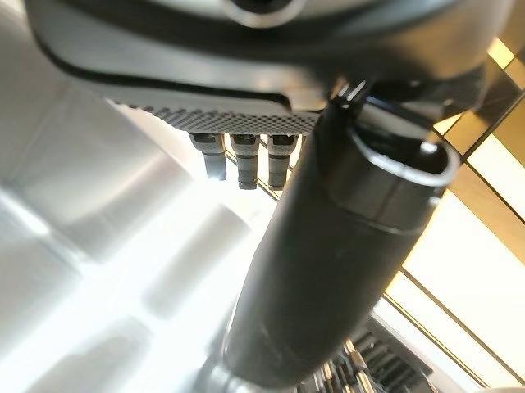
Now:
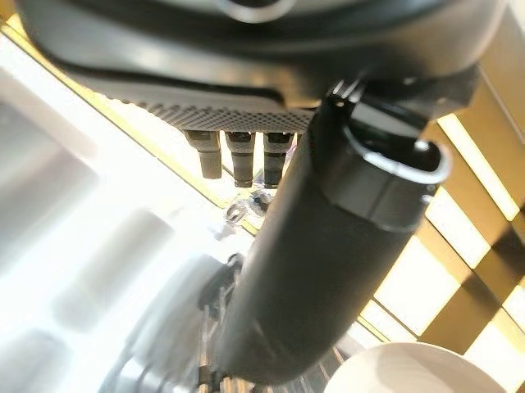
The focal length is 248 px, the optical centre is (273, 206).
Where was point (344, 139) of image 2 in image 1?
on the gripper
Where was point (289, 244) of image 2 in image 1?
on the gripper
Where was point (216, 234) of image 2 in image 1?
hidden
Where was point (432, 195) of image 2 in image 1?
on the gripper
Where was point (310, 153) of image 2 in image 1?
on the gripper
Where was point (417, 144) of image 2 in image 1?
on the gripper
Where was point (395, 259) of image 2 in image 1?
on the gripper
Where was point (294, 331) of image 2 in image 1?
on the gripper
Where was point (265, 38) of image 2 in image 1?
on the gripper
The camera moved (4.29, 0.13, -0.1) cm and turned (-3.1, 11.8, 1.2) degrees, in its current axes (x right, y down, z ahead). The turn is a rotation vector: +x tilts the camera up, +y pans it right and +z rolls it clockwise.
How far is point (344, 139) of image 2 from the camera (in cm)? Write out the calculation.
In image 1: it moves with the camera, so can't triangulate
Estimated depth ≈ 5.0 cm
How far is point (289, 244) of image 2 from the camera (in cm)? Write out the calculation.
In image 1: it moves with the camera, so can't triangulate
Estimated depth ≈ 6.2 cm
